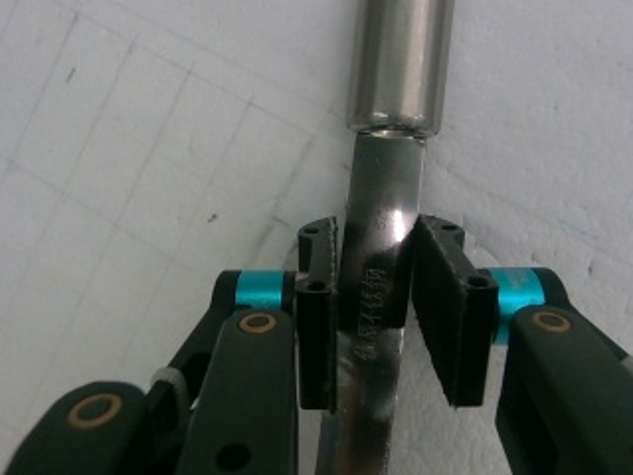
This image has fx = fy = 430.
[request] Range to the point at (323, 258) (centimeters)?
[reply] It's 7.7 centimeters away.
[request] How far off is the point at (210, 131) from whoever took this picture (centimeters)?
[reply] It's roughly 11.7 centimeters from the lens.
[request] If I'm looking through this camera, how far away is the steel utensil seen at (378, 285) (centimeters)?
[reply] The camera is 8.6 centimeters from the steel utensil seen at (378, 285).
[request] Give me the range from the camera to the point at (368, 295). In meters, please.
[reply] It's 0.086 meters away.
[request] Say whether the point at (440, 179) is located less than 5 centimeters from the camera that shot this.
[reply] No
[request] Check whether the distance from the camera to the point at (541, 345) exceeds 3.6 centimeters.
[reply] Yes
